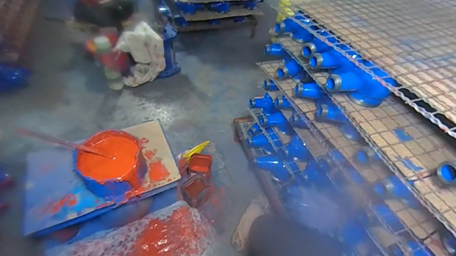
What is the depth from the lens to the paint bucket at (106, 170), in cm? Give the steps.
Opposite edges: (115, 130), (116, 202)
Real span across the view ≈ 20.3 cm
Span in pixels = √((116 − 115)² + (202 − 130)²) = 72 px
Focal length ≈ 230 px
Depth = focal length × real span ÷ span in pixels = 230 × 20.3 ÷ 72 = 64.8 cm
